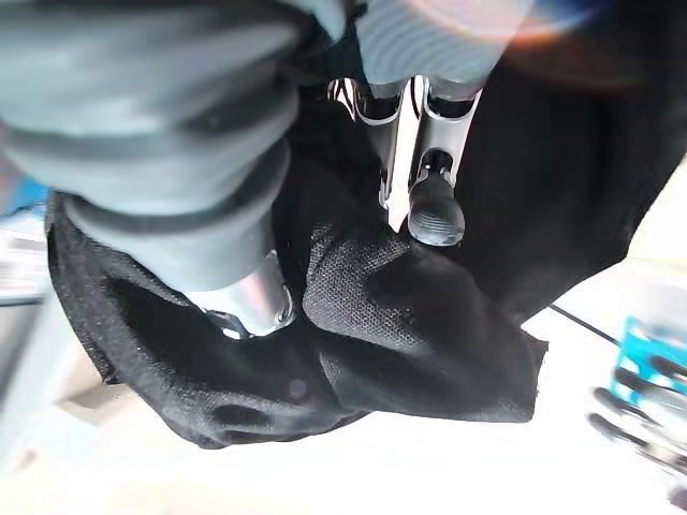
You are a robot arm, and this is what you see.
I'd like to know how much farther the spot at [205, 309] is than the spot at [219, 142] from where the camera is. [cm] 3.7 centimetres
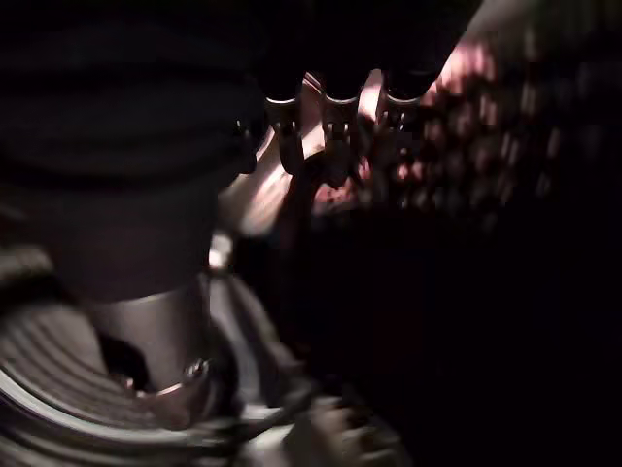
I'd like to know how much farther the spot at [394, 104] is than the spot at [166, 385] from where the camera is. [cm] 3.0 centimetres
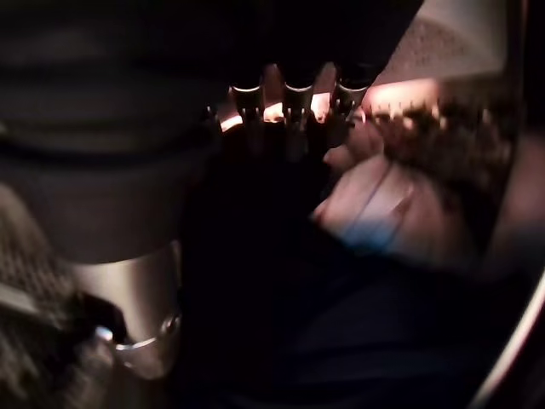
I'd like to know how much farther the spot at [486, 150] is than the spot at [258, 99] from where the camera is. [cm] 2.4 centimetres
